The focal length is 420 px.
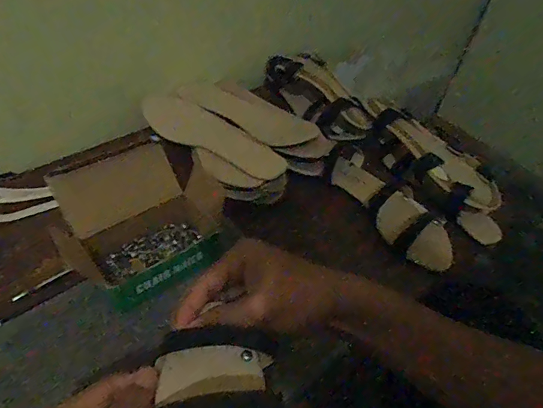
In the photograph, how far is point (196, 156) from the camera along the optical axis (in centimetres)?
53.9

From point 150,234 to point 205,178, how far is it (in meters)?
0.098

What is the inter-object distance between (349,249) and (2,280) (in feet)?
1.280

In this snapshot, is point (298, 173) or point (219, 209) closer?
point (219, 209)

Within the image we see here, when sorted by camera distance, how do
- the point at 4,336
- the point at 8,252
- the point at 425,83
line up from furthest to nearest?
1. the point at 425,83
2. the point at 8,252
3. the point at 4,336

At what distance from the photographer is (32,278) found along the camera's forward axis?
1.458 ft

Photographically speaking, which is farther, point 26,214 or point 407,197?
point 407,197

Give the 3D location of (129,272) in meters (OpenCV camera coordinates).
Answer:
(-0.145, 0.070, 0.430)

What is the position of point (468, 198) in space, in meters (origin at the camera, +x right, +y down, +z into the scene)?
(0.248, -0.006, 0.527)

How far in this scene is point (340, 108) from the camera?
0.618 m

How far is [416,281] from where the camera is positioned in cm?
49.1

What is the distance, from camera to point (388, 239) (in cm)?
52.3

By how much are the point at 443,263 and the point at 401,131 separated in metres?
0.188

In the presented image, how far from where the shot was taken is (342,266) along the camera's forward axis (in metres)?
0.513

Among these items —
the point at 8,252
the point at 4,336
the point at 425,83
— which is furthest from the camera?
the point at 425,83

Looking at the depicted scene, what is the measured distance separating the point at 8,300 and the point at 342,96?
0.492m

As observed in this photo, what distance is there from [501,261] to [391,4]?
1.107 ft

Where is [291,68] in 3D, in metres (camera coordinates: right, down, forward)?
(0.032, -0.218, 0.677)

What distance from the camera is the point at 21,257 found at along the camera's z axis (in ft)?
1.524

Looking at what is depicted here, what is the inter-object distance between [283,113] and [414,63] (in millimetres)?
197

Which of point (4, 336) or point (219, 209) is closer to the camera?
point (4, 336)

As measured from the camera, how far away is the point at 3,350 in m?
0.384

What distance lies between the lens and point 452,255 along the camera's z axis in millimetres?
502
